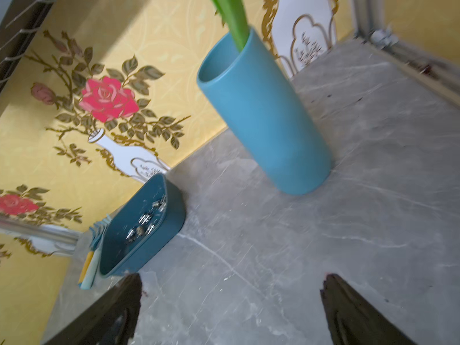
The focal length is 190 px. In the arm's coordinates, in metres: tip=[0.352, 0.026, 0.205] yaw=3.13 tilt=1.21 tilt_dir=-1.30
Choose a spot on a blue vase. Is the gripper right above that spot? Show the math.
Blue vase: at (245, 86)
Where the gripper would land: (329, 314)
Offset right in the picture: about 0.016 m (as if seen from straight overhead; perspective puts the point's pixel left of the landing spot)
Offset up in the picture: about 0.163 m
Picture right, in the arm's axes = (cos(yaw), sin(yaw)) = (cos(3.13), sin(3.13)) = (-1.000, 0.012)
Picture up, in the arm's axes = (-sin(yaw), cos(yaw)) = (-0.012, -1.000)
Move = offset right * picture right + offset up * picture up = 0.016 * (-1.000, 0.012) + 0.163 * (-0.012, -1.000) = (-0.018, -0.163) m
New position = tip + move = (0.352, 0.026) + (-0.018, -0.163) = (0.334, -0.137) m
Distance to move = sqrt((-0.018)^2 + (-0.163)^2) = 0.164 m
Lined up (within 0.02 m)? 0.164 >= 0.02, so no
